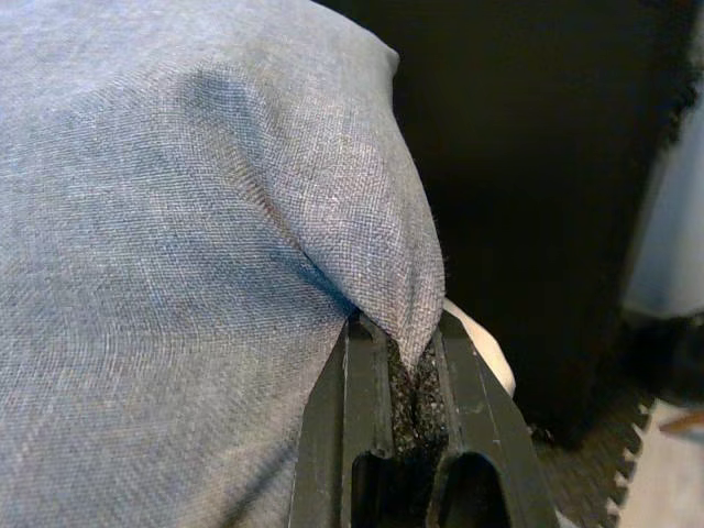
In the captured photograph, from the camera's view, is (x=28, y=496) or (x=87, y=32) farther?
(x=87, y=32)

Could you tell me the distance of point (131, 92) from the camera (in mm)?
99

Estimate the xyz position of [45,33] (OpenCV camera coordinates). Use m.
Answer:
(-0.089, -0.066, 0.129)

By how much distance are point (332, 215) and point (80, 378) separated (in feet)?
0.19

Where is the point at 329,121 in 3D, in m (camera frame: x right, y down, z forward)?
(-0.006, -0.035, 0.112)

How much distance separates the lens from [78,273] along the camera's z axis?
0.298ft

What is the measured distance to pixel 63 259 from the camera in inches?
3.60

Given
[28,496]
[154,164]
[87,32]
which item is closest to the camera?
[28,496]

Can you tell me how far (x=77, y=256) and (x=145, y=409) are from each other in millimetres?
36

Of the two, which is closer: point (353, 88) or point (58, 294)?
point (58, 294)

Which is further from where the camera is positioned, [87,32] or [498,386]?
[87,32]

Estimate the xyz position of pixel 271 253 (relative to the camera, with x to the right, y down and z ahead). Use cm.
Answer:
(-1.8, -0.1, 9.9)

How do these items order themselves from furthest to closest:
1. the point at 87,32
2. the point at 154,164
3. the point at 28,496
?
the point at 87,32
the point at 154,164
the point at 28,496

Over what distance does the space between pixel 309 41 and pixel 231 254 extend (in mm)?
87

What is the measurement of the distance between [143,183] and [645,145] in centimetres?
49.3

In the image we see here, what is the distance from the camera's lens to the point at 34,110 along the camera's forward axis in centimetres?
10.6

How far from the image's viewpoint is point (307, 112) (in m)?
0.11

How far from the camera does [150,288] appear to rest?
0.09 meters

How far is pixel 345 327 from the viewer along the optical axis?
3.58 inches

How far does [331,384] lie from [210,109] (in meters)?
0.07

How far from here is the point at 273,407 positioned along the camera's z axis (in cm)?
9.0

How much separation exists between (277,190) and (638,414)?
3.120 ft

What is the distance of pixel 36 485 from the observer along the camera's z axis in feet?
0.24
